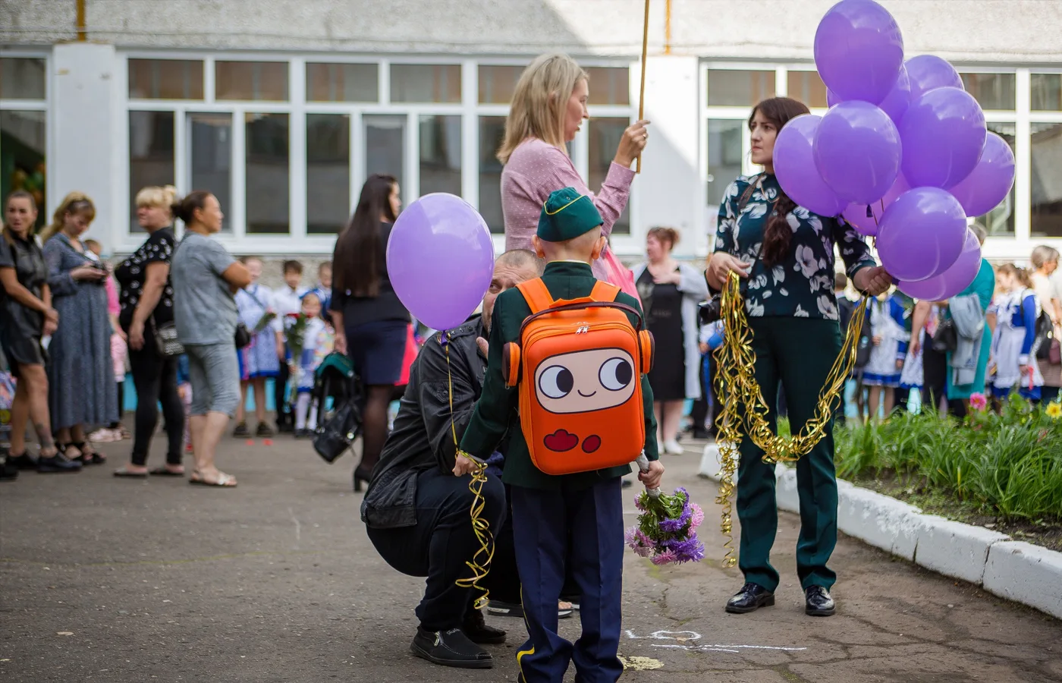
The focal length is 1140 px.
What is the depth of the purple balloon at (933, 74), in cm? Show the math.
Edge pixels: (910, 90), (961, 79)
True size ≈ 19.6 cm
Size in pixels = √((961 − 910)² + (90 − 79)²) = 52 px
Distance from the camera = focal length × true size ÷ size in pixels = 1140 × 19.6 ÷ 52 = 429.7 cm
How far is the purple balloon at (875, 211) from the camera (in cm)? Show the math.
Edge pixels: (902, 171), (852, 226)
True size ≈ 28.0 cm
Size in pixels = √((902 − 852)² + (226 − 171)²) = 74 px
Distance from the camera = focal length × true size ÷ size in pixels = 1140 × 28.0 ÷ 74 = 431.4 cm
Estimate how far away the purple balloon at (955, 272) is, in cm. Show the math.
Edge pixels: (906, 294), (978, 238)
True size ≈ 34.1 cm
Size in pixels = √((978 − 906)² + (294 − 238)²) = 91 px
Distance from the camera = focal length × true size ÷ size in pixels = 1140 × 34.1 ÷ 91 = 427.2 cm
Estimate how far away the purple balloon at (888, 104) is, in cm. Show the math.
Edge pixels: (827, 103), (909, 77)
True size ≈ 30.9 cm
Size in pixels = √((909 − 827)² + (103 − 77)²) = 86 px
Distance from the camera = focal length × true size ÷ size in pixels = 1140 × 30.9 ÷ 86 = 409.6 cm
